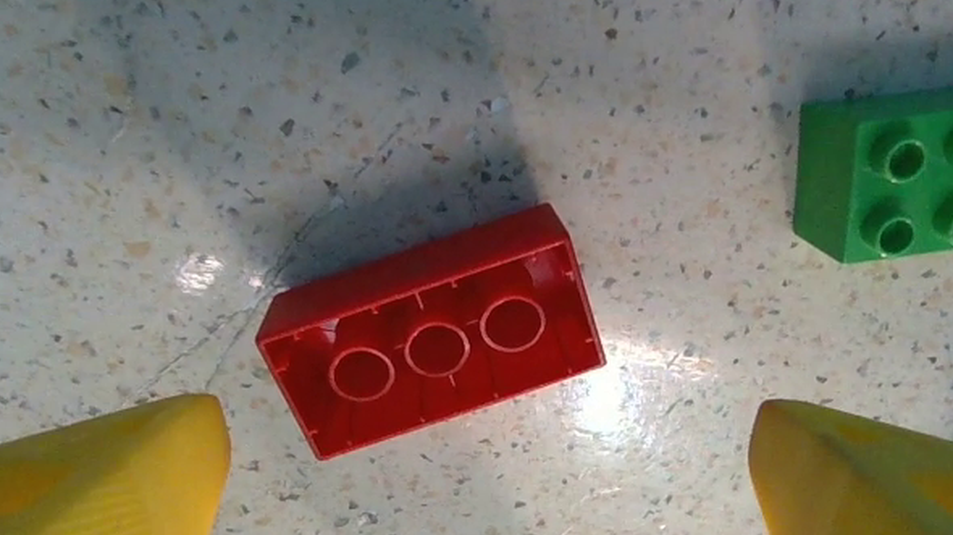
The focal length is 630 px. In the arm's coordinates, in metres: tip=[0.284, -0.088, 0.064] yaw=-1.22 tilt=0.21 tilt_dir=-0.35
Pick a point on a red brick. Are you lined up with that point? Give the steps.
Red brick: pixel (428, 351)
Spot straight below the gripper: (464, 321)
Offset right in the picture ≈ -0.007 m
Offset up in the picture ≈ -0.008 m
Picture right, in the arm's axes = (cos(yaw), sin(yaw)) = (cos(-1.22), sin(-1.22)) = (0.344, -0.939)
Picture up, in the arm's axes = (-sin(yaw), cos(yaw)) = (0.939, 0.344)
Move = offset right * picture right + offset up * picture up = -0.007 * (0.344, -0.939) + (-0.008) * (0.939, 0.344) = (-0.010, 0.004) m
Goal = tip + move = (0.284, -0.088) + (-0.010, 0.004) = (0.274, -0.084) m
Length of the move = sqrt((-0.010)^2 + 0.004^2) = 0.011 m
Lined up (within 0.02 m)? 0.011 < 0.02, so yes
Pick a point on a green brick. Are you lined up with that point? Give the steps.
Green brick: pixel (898, 191)
Spot straight below the gripper: (464, 321)
Offset right in the picture ≈ 0.089 m
Offset up in the picture ≈ 0.024 m
Picture right, in the arm's axes = (cos(yaw), sin(yaw)) = (cos(-1.22), sin(-1.22)) = (0.344, -0.939)
Picture up, in the arm's axes = (-sin(yaw), cos(yaw)) = (0.939, 0.344)
Move = offset right * picture right + offset up * picture up = 0.089 * (0.344, -0.939) + 0.024 * (0.939, 0.344) = (0.053, -0.075) m
Goal = tip + move = (0.284, -0.088) + (0.053, -0.075) = (0.337, -0.163) m
Length of the move = sqrt(0.053^2 + (-0.075)^2) = 0.092 m
Lined up (within 0.02 m)? 0.092 >= 0.02, so no
